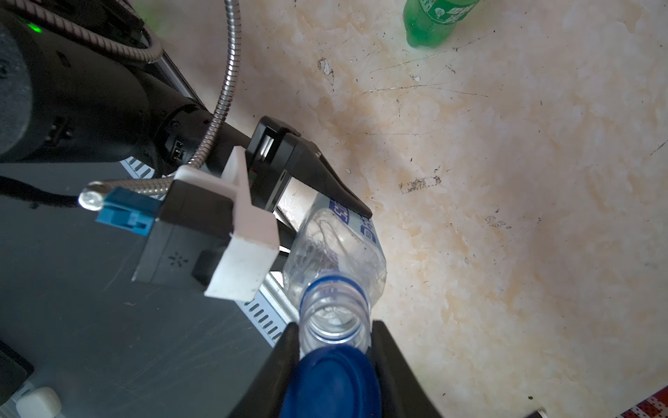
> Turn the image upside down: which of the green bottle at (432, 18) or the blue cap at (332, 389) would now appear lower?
the green bottle
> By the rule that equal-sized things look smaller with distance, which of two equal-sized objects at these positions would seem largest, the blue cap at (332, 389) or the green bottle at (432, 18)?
the blue cap
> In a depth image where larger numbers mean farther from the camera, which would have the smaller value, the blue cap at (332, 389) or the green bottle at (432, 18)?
the blue cap
